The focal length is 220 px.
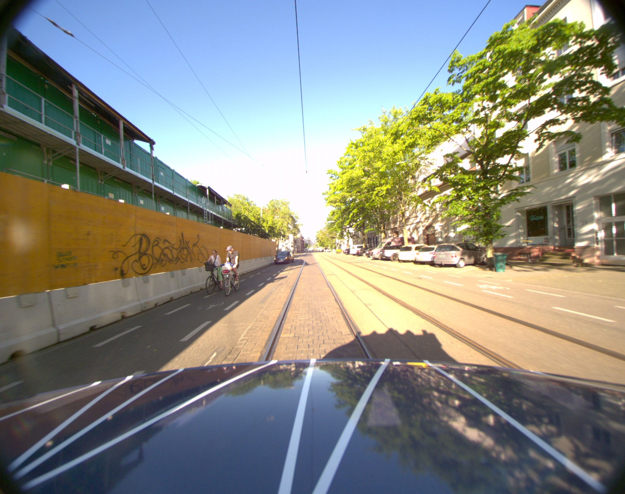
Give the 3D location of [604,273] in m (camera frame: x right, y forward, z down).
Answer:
(12.95, 9.79, 1.07)

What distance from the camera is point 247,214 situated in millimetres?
38037

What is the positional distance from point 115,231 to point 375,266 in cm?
1677

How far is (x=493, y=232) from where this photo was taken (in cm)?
1136

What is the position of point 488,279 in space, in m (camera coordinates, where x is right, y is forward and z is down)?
(7.99, 10.05, 1.39)

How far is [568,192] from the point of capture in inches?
472

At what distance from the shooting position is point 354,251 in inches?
1618

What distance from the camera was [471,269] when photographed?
1376cm

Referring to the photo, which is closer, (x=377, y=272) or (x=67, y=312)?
(x=67, y=312)

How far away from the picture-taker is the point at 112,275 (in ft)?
18.1

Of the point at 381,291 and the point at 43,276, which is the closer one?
the point at 43,276

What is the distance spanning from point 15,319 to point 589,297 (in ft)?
43.3

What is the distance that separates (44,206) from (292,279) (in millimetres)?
9506

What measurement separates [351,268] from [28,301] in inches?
627

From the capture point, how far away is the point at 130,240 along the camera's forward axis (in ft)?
19.7

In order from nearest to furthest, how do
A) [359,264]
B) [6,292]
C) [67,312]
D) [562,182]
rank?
[6,292] < [67,312] < [562,182] < [359,264]

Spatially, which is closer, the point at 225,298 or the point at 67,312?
the point at 67,312

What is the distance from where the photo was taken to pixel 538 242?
14161mm

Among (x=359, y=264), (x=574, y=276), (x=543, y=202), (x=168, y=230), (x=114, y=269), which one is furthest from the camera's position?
(x=359, y=264)

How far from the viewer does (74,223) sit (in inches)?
181

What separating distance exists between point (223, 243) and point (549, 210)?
63.1ft

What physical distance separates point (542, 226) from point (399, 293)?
15.9m

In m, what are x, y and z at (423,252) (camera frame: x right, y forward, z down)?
(8.21, 16.45, 0.25)
